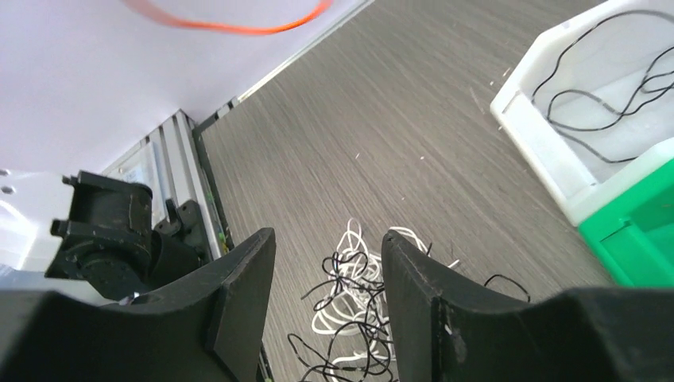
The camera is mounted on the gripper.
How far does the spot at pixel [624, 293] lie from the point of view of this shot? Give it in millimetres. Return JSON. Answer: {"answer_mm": 34}
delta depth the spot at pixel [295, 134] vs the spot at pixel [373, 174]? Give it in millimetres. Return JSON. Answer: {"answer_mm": 80}
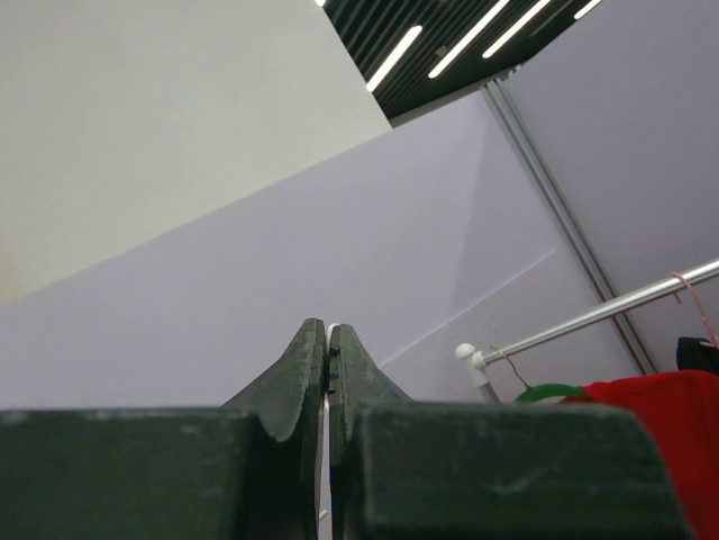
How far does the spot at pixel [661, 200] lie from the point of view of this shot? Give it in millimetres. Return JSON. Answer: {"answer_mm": 862}
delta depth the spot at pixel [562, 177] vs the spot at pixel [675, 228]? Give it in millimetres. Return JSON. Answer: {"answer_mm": 132}
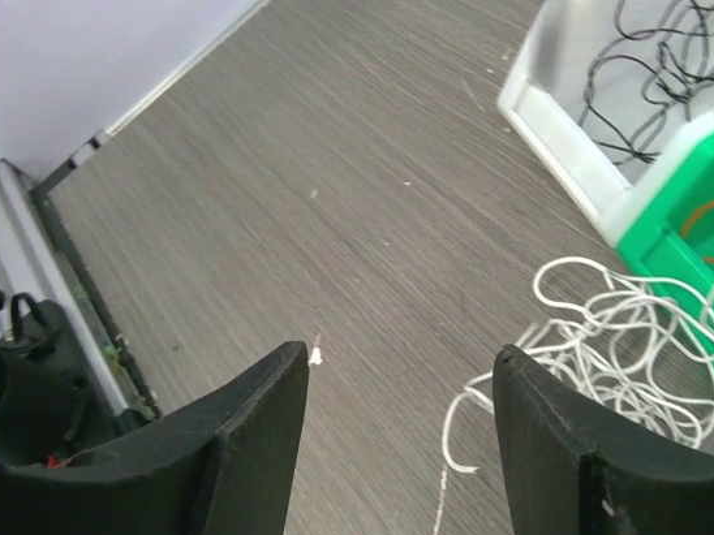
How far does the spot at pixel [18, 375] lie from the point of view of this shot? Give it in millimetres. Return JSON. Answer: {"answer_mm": 346}
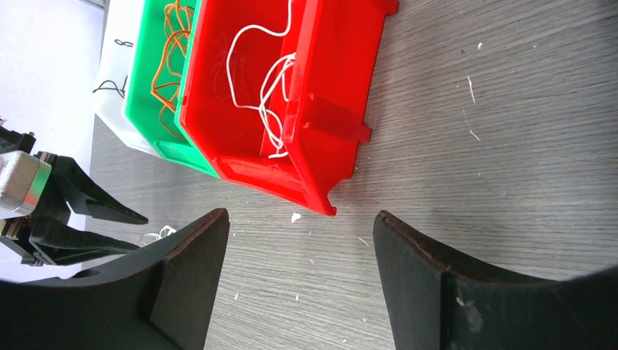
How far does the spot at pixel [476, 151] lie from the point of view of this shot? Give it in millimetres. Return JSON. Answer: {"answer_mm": 173}
